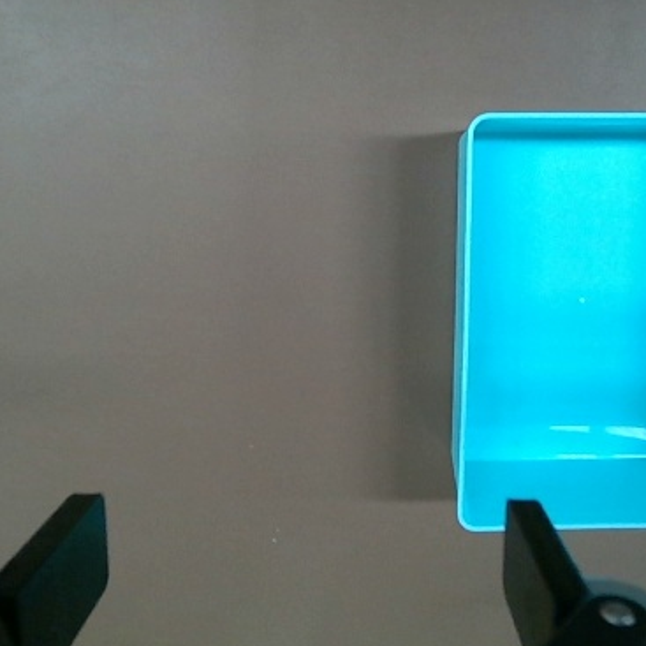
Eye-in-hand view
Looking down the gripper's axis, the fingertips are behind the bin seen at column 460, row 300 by 40cm.
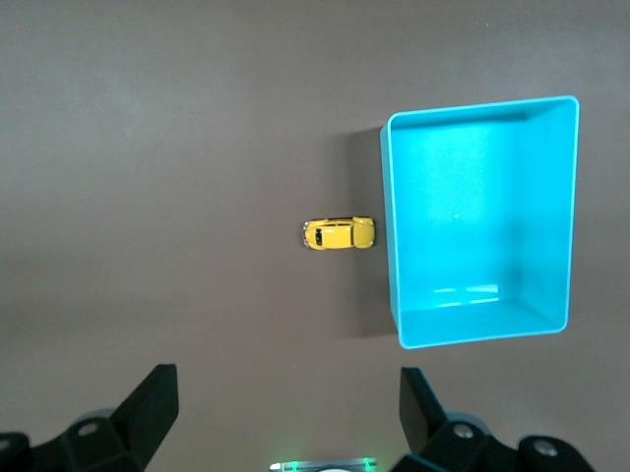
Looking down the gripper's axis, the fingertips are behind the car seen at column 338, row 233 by 40cm.
